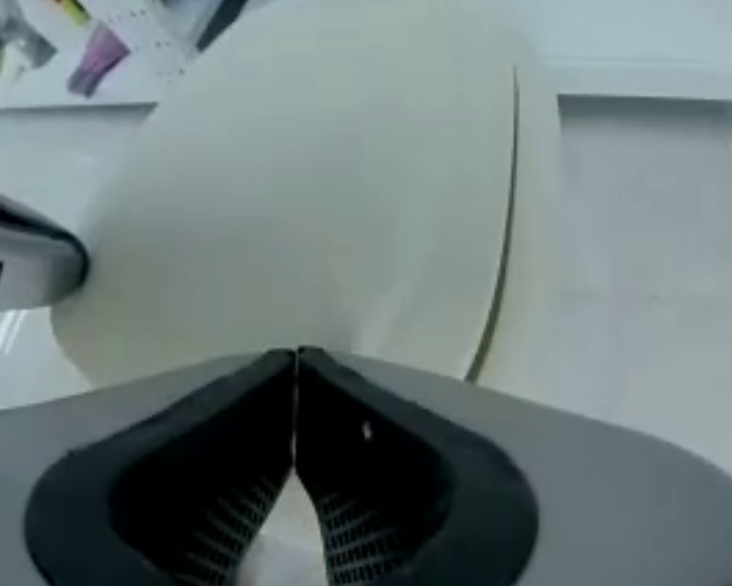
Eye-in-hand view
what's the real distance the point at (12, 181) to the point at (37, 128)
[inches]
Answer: 7.9 inches
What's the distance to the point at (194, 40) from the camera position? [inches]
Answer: 24.1 inches
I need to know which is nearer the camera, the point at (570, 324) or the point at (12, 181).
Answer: The point at (570, 324)
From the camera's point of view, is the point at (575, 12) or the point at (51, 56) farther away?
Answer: The point at (51, 56)
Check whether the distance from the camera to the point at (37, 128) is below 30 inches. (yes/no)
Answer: No
